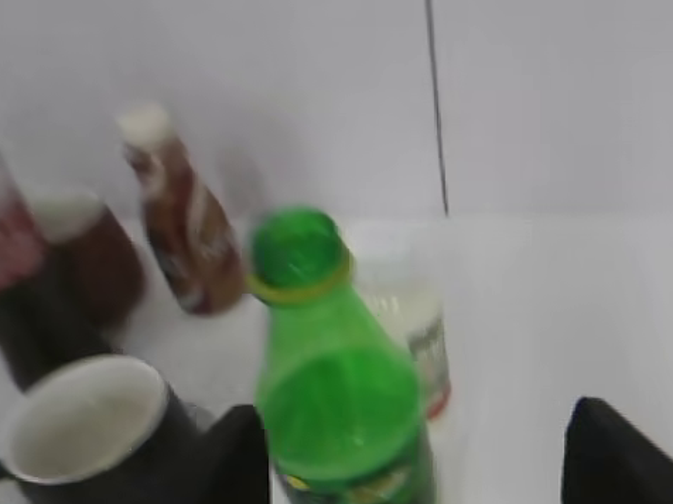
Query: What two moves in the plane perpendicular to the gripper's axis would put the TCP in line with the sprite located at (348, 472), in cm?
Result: You'd move 1.8 centimetres left and 4.0 centimetres down.
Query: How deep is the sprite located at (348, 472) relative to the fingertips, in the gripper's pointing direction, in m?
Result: Still 0.049 metres.
